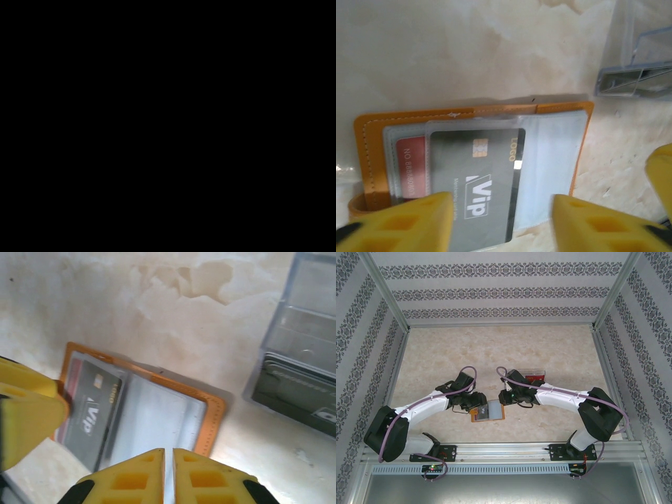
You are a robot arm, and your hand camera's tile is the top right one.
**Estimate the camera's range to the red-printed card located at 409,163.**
4 in

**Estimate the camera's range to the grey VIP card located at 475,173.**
5 in

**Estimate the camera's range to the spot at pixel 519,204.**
6 in

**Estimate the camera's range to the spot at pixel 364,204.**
4 in

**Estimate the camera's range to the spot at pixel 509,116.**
5 in

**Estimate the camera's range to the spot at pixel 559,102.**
6 in

